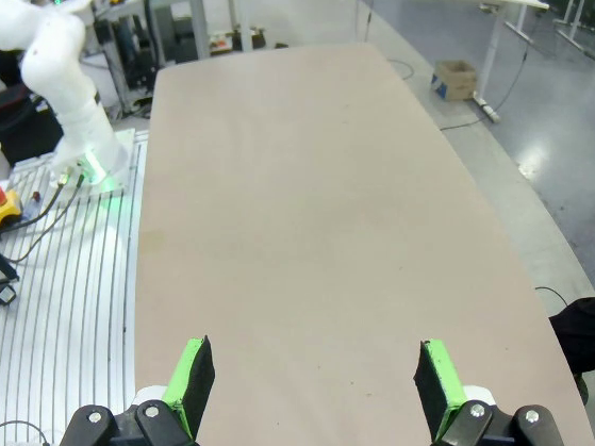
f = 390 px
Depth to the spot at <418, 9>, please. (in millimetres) 3592 mm
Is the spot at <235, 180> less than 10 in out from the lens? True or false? false
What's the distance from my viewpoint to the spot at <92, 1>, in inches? 75.4 in
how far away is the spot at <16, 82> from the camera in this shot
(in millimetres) 2202 mm
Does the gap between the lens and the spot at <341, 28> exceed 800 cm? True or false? false
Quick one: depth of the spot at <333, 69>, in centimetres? 91.7 cm
